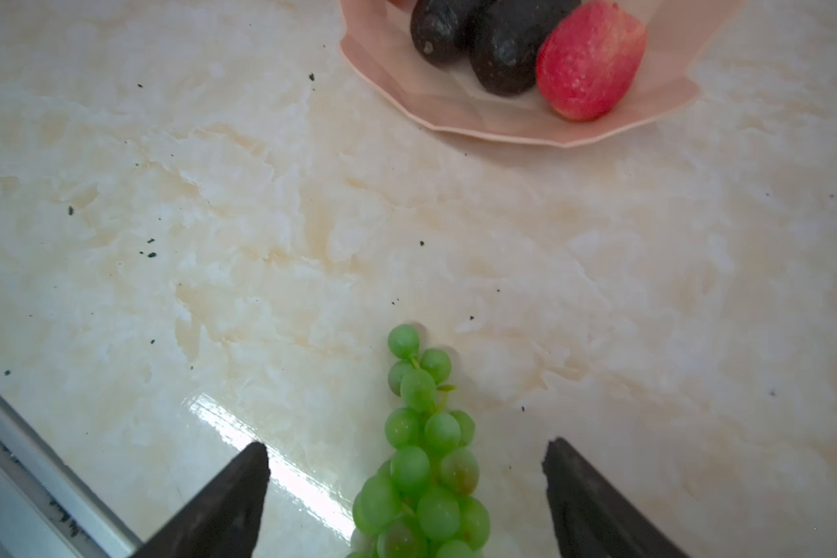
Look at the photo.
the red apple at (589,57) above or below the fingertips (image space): above
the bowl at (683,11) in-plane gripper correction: 18.3 cm to the right, 13.4 cm up
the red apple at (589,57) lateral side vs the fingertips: right
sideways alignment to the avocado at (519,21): 7.6 cm to the right
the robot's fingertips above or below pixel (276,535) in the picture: above
